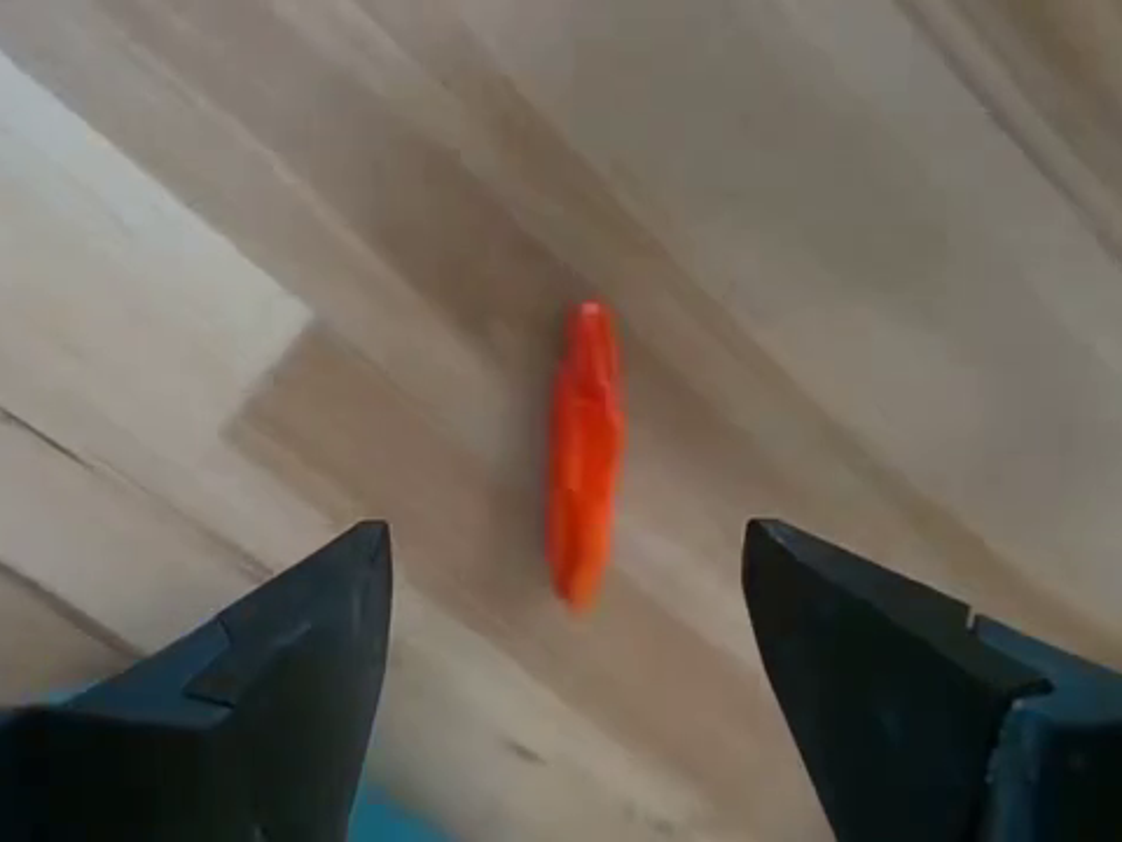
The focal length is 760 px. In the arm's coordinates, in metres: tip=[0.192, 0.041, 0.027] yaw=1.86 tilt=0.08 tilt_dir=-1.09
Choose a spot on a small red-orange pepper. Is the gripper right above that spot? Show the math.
Small red-orange pepper: at (580, 452)
Going straight down, the gripper lands at: (585, 464)
Error right in the image ≈ -0.001 m
Error up in the image ≈ 0.002 m
Image right, in the arm's axes = (cos(yaw), sin(yaw)) = (cos(1.86), sin(1.86)) = (-0.285, 0.958)
Image up, in the arm's axes = (-sin(yaw), cos(yaw)) = (-0.958, -0.285)
Move = error right × image right + error up × image up = -0.001 × (-0.285, 0.958) + 0.002 × (-0.958, -0.285) = (-0.002, -0.002) m
New position = tip + move = (0.192, 0.041) + (-0.002, -0.002) = (0.190, 0.039) m
Distance to move = √((-0.002)² + (-0.002)²) = 0.003 m
Lined up (within 0.02 m)? 0.003 < 0.02, so yes
